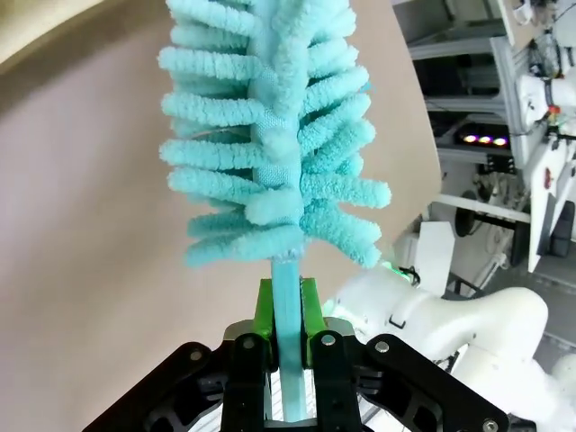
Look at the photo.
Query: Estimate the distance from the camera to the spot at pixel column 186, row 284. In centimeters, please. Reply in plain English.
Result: 33.9 cm.
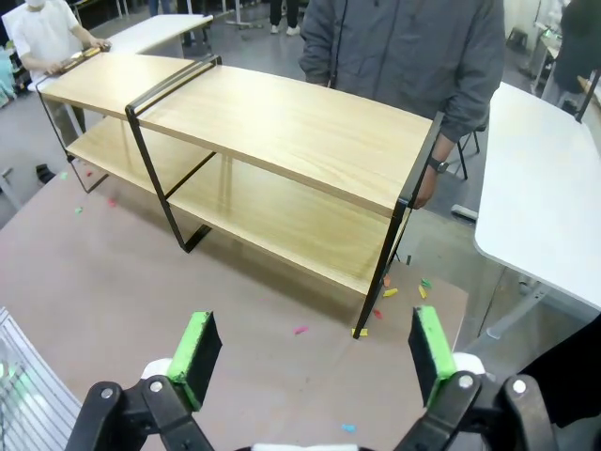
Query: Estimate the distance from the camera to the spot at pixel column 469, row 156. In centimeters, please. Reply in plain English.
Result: 224.6 cm.
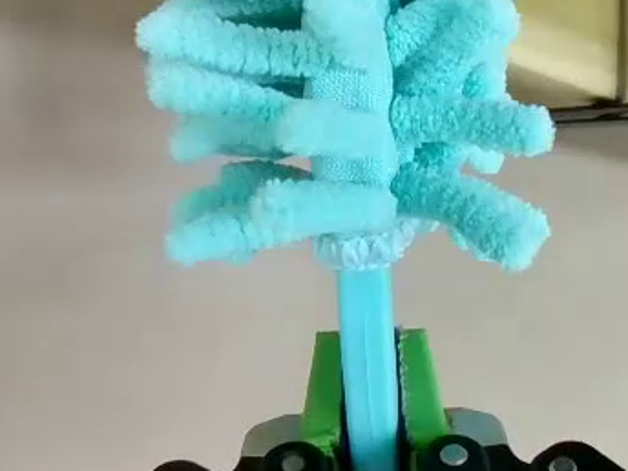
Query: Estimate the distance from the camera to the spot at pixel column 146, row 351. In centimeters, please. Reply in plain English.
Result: 31.1 cm.
